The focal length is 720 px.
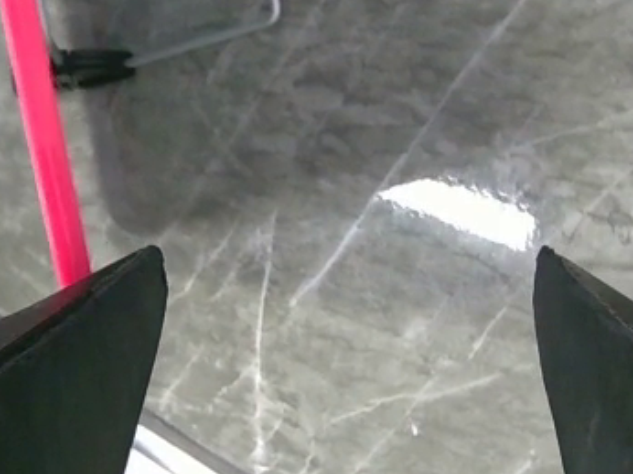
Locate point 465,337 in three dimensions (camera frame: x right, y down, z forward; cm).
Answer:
(6.6, 4.4, 31.6)

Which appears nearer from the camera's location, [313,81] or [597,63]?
[597,63]

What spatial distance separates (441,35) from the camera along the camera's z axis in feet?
0.962

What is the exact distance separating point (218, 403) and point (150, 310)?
26.8 cm

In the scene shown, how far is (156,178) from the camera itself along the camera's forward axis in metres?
0.394

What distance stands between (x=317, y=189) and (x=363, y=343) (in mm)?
76

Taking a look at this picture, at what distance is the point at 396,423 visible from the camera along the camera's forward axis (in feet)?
1.129

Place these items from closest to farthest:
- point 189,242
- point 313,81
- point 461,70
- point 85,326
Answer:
1. point 85,326
2. point 461,70
3. point 313,81
4. point 189,242

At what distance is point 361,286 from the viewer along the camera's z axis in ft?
1.112

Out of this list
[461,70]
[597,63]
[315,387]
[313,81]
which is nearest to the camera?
[597,63]

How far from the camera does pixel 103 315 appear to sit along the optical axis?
4.72 inches

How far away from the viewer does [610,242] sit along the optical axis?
0.275 meters

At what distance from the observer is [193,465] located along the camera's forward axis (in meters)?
0.420

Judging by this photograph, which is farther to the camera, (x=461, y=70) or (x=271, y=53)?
(x=271, y=53)

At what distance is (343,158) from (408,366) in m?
0.101

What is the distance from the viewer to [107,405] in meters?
0.123

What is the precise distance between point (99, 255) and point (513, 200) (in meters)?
0.249

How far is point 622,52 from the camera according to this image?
0.257m

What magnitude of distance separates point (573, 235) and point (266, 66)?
162 mm

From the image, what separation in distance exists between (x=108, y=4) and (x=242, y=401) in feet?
0.736

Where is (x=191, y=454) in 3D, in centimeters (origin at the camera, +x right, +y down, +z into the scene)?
(-7.0, 12.1, 42.0)

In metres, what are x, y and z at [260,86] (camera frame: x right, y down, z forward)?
(-0.027, -0.073, 0.346)

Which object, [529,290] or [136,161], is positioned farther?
[136,161]
